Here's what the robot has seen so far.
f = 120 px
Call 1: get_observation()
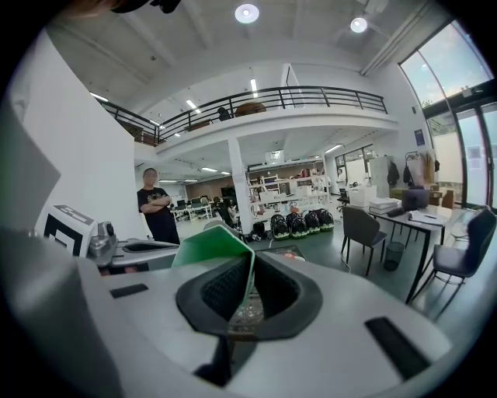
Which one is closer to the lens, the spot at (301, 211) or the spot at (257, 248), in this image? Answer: spot at (257, 248)
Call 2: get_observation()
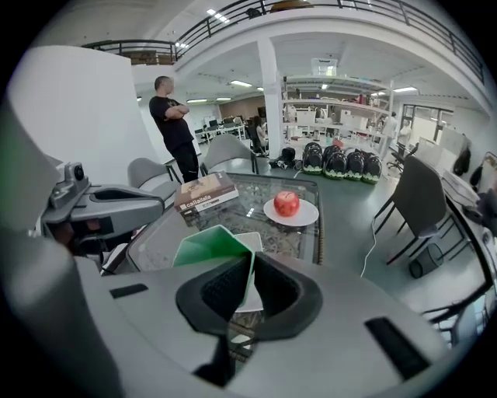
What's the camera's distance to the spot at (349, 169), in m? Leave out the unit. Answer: 1.43
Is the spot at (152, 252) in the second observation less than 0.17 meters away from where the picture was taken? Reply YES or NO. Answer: NO
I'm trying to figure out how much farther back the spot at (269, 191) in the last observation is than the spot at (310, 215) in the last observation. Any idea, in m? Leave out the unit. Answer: 0.17
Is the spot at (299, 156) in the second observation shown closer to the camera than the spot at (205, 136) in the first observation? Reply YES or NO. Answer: YES
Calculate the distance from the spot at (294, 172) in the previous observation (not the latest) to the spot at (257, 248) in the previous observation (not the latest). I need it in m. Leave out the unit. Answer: 6.17
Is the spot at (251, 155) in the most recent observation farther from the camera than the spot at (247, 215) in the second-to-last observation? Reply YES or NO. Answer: NO
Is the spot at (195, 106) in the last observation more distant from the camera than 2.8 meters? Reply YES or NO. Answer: YES
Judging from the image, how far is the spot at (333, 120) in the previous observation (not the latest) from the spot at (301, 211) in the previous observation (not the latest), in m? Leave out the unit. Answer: 2.38
